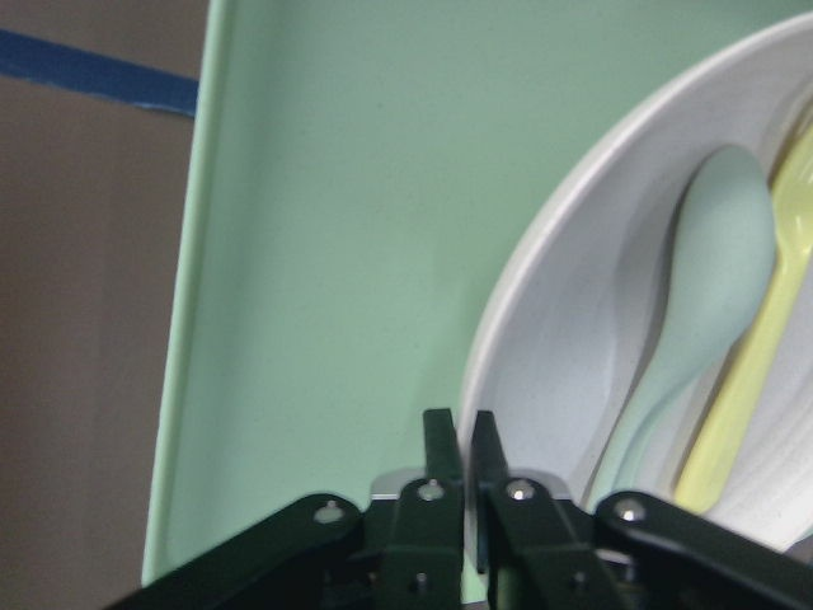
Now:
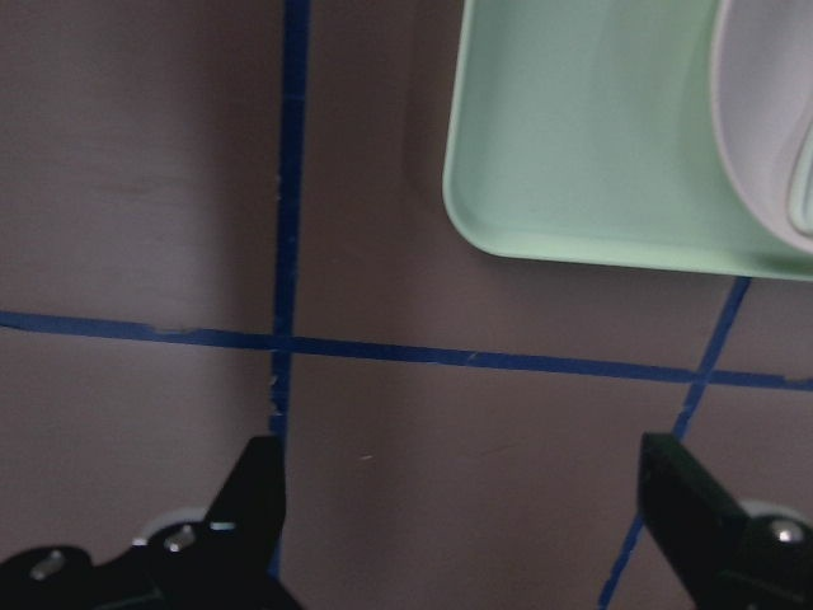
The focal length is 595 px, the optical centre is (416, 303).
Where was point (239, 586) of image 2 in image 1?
on the gripper
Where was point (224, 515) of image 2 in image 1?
on the gripper
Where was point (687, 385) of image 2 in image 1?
out of view
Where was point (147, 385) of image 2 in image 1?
out of view
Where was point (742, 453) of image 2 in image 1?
out of view
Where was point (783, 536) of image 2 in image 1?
on the gripper
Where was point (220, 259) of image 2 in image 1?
out of view
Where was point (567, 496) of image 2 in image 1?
out of view
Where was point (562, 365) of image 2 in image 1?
out of view
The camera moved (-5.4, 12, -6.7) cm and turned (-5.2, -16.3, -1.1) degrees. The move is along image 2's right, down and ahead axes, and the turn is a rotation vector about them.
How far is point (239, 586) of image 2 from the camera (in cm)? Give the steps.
Match in image 1: it moves with the camera, so can't triangulate
Estimated depth ≈ 8.0 cm
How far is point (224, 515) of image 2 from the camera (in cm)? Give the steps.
Match in image 1: it moves with the camera, so can't triangulate
Estimated depth ≈ 10.9 cm
